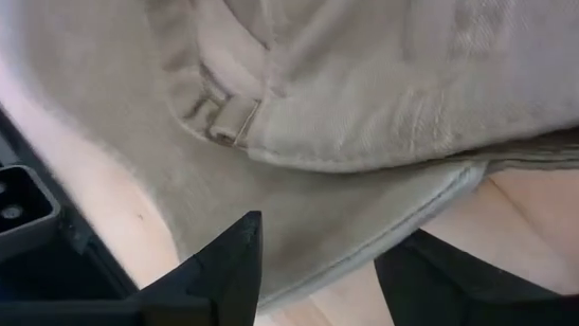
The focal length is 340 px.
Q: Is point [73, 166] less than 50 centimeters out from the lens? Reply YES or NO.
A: YES.
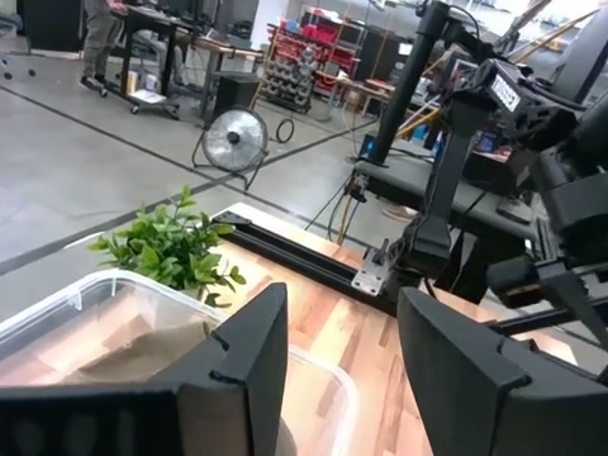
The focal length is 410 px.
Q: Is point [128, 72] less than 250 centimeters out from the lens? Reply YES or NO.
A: NO.
